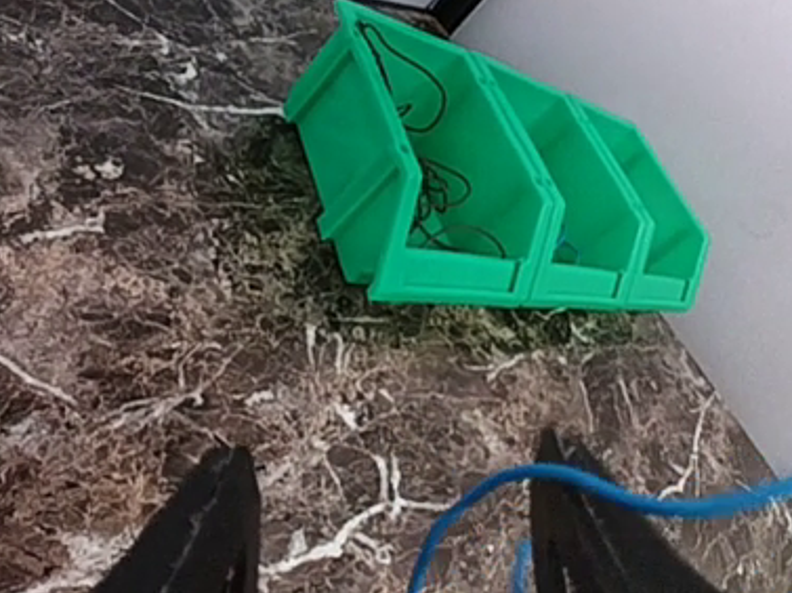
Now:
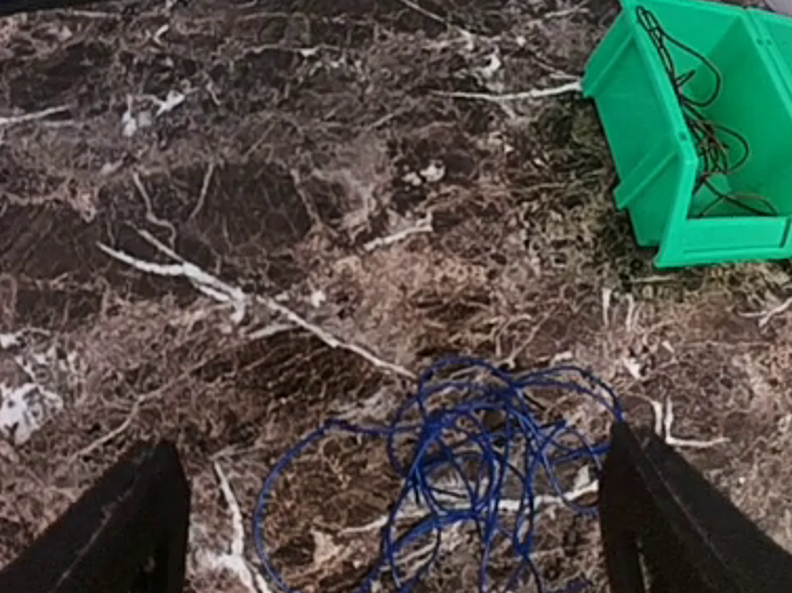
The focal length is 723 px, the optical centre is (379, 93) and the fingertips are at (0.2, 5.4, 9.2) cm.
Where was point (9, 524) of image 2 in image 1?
out of view
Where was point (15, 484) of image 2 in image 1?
out of view
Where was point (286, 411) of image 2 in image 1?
out of view
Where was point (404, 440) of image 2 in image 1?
[63, 483]
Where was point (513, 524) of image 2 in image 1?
out of view
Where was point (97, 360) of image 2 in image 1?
out of view
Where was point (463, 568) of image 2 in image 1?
out of view
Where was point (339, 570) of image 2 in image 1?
out of view
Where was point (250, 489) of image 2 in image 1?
out of view
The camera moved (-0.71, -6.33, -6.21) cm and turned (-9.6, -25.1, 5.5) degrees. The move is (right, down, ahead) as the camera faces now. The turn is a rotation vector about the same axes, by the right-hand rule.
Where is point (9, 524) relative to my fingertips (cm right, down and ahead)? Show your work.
Same point in image 1: out of view, so can't triangulate
Depth by eye ~ 24.4 cm
Right of the camera ~ -15.9 cm
Down from the camera ~ 18.5 cm
Offset = (right, down, depth) - fingertips = (-15.9, 18.5, 24.4) - (0.2, 5.4, 9.2) = (-16.1, 13.1, 15.2) cm
Between the fingers? no
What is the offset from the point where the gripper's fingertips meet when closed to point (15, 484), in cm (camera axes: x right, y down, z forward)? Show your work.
Same point in image 1: out of view, so can't triangulate
Depth by eye ~ 25.6 cm
Right of the camera ~ -15.9 cm
Down from the camera ~ 17.1 cm
Offset = (right, down, depth) - fingertips = (-15.9, 17.1, 25.6) - (0.2, 5.4, 9.2) = (-16.1, 11.7, 16.4) cm
Between the fingers? no
